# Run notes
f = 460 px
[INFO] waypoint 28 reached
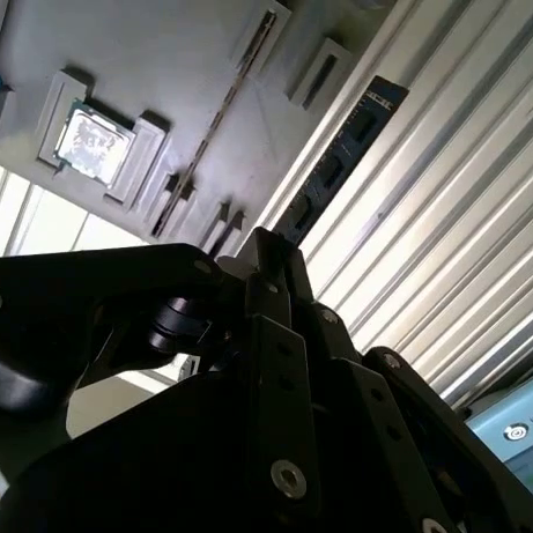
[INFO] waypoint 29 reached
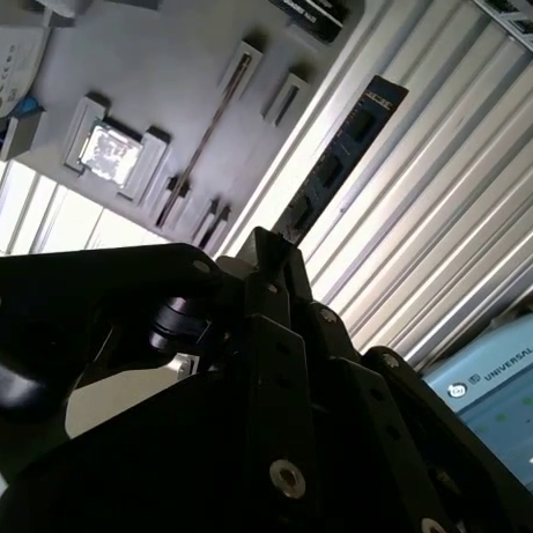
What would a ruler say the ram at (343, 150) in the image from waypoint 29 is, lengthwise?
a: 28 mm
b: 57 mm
b
